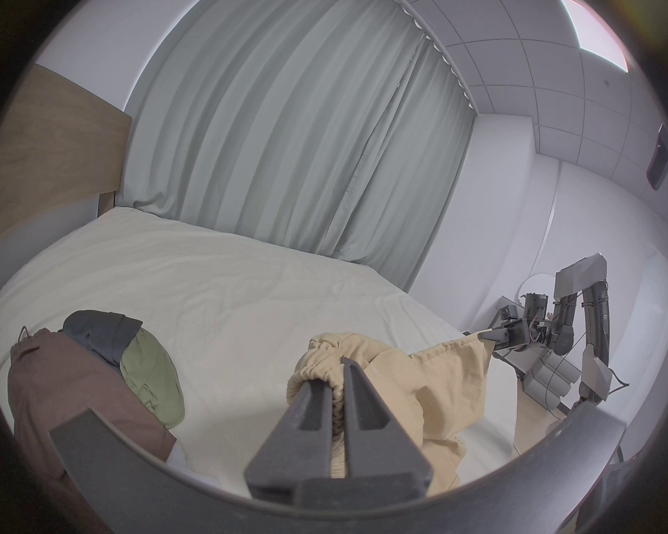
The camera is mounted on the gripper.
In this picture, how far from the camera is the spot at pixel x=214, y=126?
The camera is 26.7 in from the spot at pixel x=214, y=126.

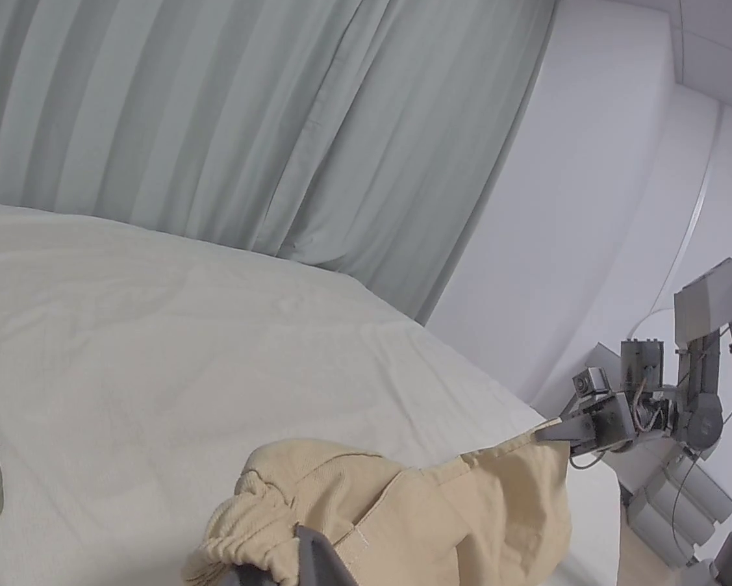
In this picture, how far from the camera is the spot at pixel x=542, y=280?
The camera is 81.3 in from the spot at pixel x=542, y=280.

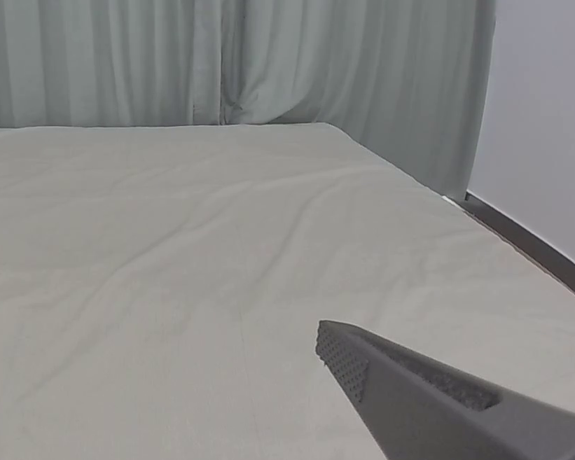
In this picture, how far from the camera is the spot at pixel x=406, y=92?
The camera is 61.7 in from the spot at pixel x=406, y=92.

